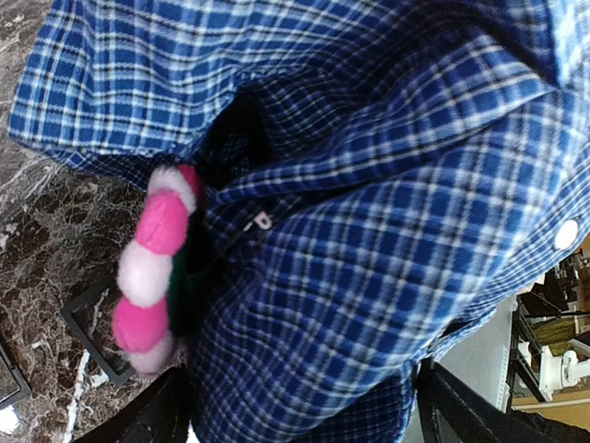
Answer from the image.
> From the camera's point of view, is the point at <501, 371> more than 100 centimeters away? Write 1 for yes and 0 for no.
0
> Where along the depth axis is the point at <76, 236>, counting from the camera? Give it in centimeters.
21.2 centimeters
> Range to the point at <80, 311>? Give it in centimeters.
19.4 centimeters
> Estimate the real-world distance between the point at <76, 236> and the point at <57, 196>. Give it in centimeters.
3.9 centimeters
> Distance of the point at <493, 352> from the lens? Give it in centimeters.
55.4 centimeters
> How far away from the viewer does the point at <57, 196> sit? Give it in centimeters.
21.1 centimeters
